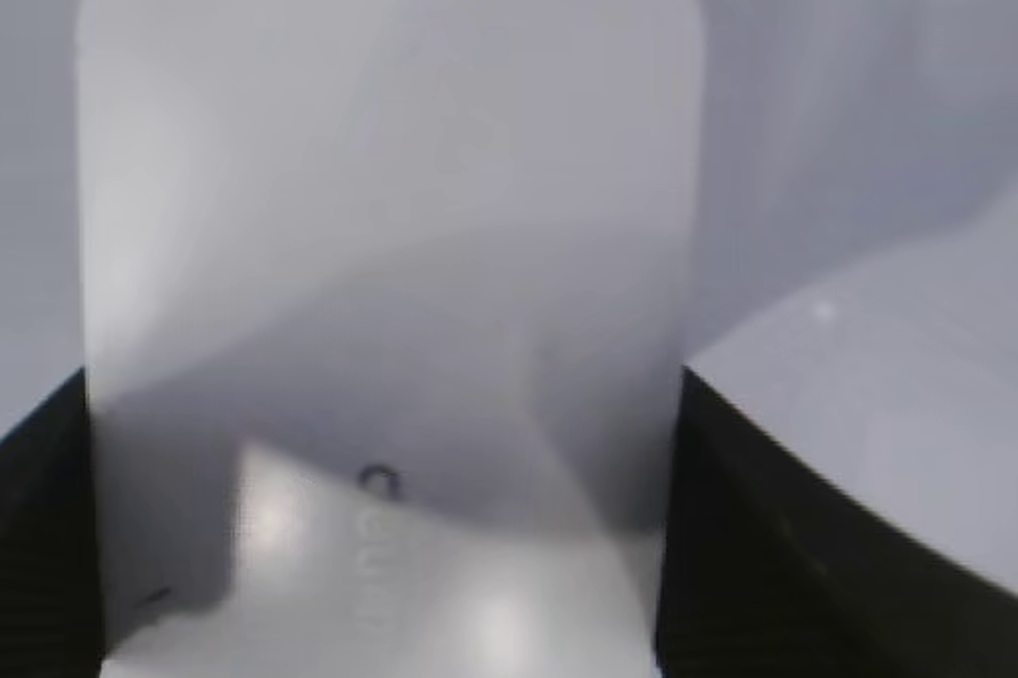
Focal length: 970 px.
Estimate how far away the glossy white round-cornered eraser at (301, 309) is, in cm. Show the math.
Physical size ≈ 6.2 cm
Edges: (84, 309), (686, 309)
Apparent size = 686 - 84 = 602 px
Distance from the camera = focal length * physical size / apparent size = 970 * 6.2 / 602 = 10.0 cm
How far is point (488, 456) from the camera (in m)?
0.10
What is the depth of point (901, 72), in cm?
13.6
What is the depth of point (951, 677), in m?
0.06
